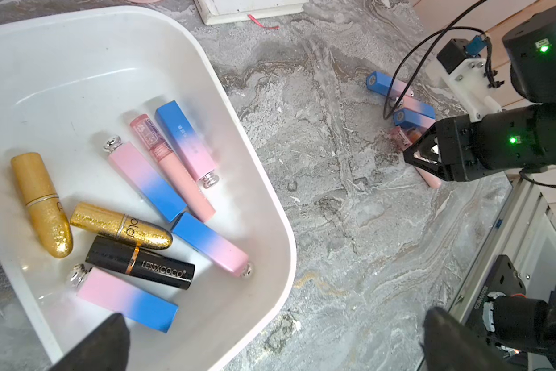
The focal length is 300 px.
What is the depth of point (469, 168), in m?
0.318
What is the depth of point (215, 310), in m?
0.248
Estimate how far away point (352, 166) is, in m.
0.383
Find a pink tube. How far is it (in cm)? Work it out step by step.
Pixel: (143, 126)
Edges: (137, 117), (209, 219)
Apparent size = √((209 - 137)² + (219 - 117)²) = 125 px
Actual size ≈ 10.3 cm
Distance = focal length · actual size / apparent size = 300 · 10.3 / 125 = 24.7 cm
